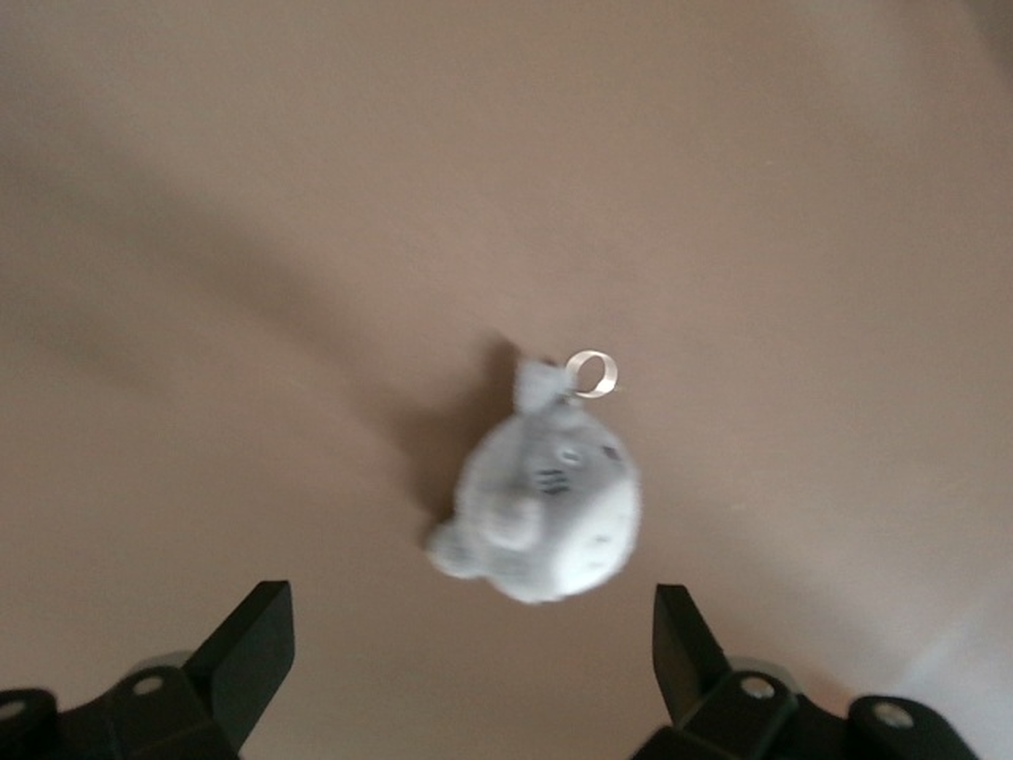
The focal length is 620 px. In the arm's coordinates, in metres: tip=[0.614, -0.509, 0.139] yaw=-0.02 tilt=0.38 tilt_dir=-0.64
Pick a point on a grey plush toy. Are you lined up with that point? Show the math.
Grey plush toy: at (546, 518)
Where the gripper would land: (396, 434)
Gap right in the picture ~ 0.050 m
Gap up in the picture ~ -0.019 m
Picture right, in the arm's axes = (cos(yaw), sin(yaw)) = (cos(-0.02), sin(-0.02)) = (1.000, -0.020)
Picture up, in the arm's axes = (-sin(yaw), cos(yaw)) = (0.020, 1.000)
Move = gap right * picture right + gap up * picture up = 0.050 * (1.000, -0.020) + (-0.019) * (0.020, 1.000) = (0.050, -0.020) m
Target = tip + move = (0.614, -0.509) + (0.050, -0.020) = (0.664, -0.529) m
Distance to move = sqrt(0.050**2 + (-0.020)**2) = 0.054 m
Lined up (within 0.02 m)? 0.054 >= 0.02, so no
